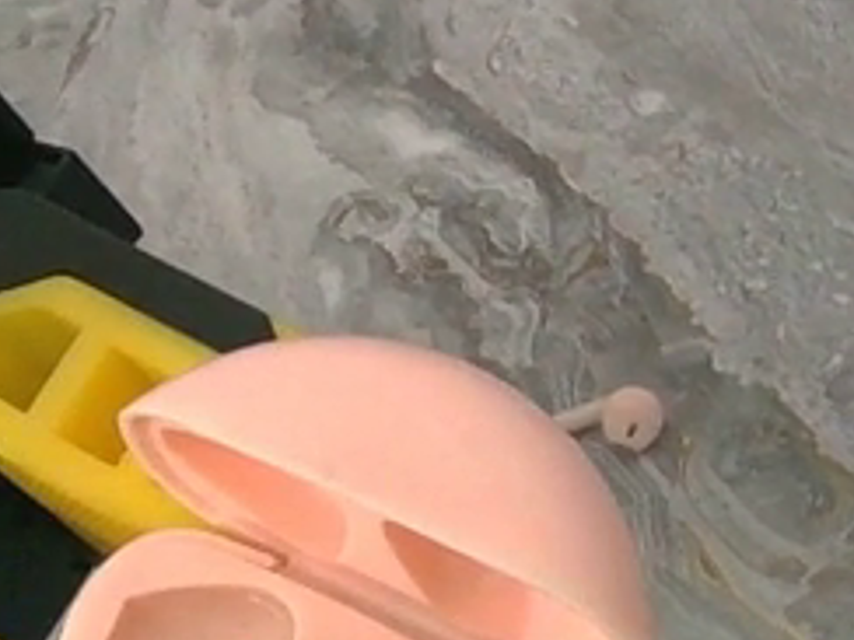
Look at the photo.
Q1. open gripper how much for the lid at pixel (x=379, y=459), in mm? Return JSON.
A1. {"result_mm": 20}

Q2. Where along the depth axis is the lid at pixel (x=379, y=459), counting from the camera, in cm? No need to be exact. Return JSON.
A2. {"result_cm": 11}

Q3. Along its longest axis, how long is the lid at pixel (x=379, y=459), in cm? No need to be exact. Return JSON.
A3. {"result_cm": 4}

